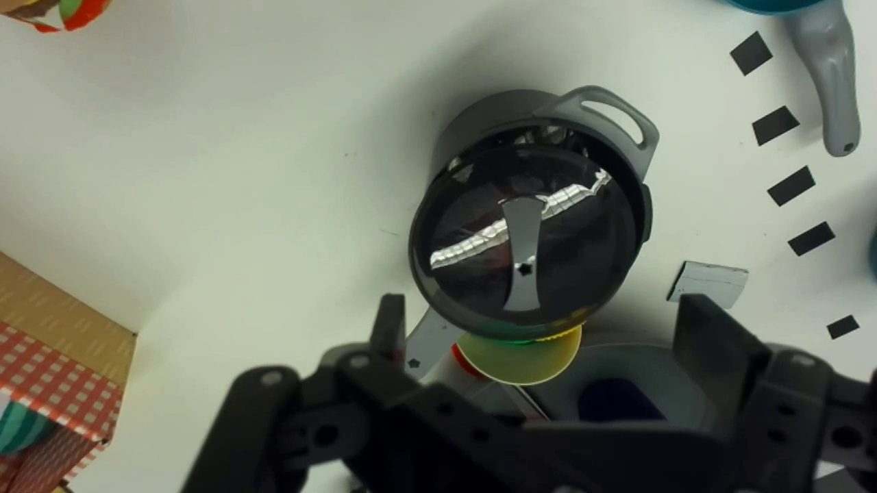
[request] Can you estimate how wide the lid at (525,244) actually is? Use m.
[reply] 0.115 m, roughly.
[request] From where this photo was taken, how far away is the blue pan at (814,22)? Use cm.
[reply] I'd estimate 27.2 cm.
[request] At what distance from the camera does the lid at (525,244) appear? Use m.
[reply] Around 0.246 m.
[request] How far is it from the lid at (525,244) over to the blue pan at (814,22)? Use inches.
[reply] Roughly 8.0 in.
